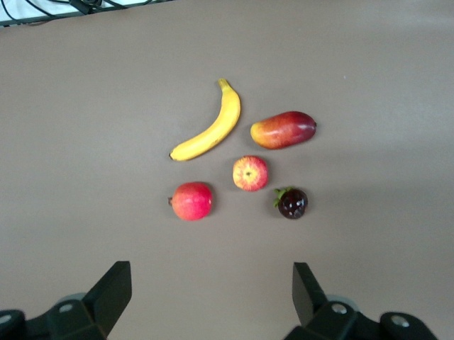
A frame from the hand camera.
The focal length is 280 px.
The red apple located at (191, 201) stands 7 cm high.
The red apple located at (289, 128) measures 6 cm across.
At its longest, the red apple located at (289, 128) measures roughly 11 cm.
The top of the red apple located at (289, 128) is 6 cm above the table.
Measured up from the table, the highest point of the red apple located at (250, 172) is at 6 cm.
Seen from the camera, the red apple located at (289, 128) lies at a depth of 50 cm.
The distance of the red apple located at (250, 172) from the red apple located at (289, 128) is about 11 cm.
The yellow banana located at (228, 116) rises 3 cm from the table.
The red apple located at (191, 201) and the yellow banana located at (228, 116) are 18 cm apart.
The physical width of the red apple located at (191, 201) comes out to 9 cm.
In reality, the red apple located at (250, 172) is 6 cm wide.
